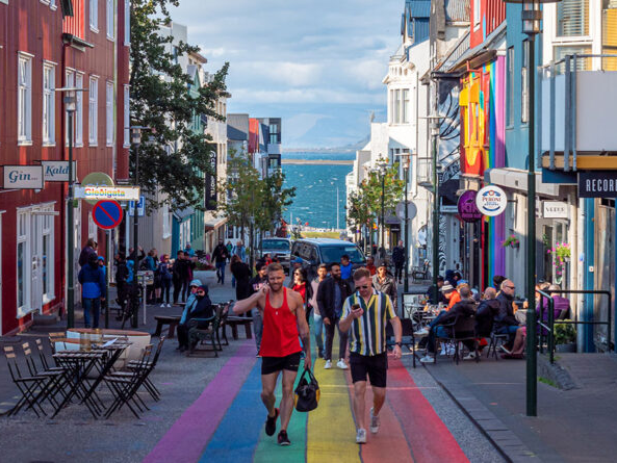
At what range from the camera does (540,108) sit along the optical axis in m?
15.8

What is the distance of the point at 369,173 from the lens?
68.9 metres

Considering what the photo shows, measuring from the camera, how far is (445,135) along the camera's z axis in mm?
46373

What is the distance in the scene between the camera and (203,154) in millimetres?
46086

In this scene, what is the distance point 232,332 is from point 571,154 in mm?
12052

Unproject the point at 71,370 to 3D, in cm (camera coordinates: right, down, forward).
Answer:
(-280, 165, 1361)

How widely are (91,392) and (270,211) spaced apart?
198ft

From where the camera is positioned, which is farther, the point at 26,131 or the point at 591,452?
the point at 26,131

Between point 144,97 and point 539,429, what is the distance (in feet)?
117

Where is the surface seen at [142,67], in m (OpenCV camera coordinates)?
(-6.63, -6.55, 45.90)

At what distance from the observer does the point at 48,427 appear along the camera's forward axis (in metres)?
12.4

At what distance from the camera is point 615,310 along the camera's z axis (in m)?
17.7

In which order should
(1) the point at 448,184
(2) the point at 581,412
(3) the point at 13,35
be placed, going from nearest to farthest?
(2) the point at 581,412, (3) the point at 13,35, (1) the point at 448,184

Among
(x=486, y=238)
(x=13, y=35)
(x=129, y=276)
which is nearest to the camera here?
(x=13, y=35)

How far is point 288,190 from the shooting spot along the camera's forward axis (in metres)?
74.8

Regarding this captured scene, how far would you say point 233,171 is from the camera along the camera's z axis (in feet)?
235

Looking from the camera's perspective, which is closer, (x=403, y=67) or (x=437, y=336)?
(x=437, y=336)

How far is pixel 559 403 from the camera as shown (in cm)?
1392

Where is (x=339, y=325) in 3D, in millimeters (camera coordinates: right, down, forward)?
(328, 984, 12083)

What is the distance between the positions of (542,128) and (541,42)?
22.3 ft

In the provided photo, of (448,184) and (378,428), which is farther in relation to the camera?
(448,184)

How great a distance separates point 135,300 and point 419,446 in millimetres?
15253

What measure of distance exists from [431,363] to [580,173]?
5.37m
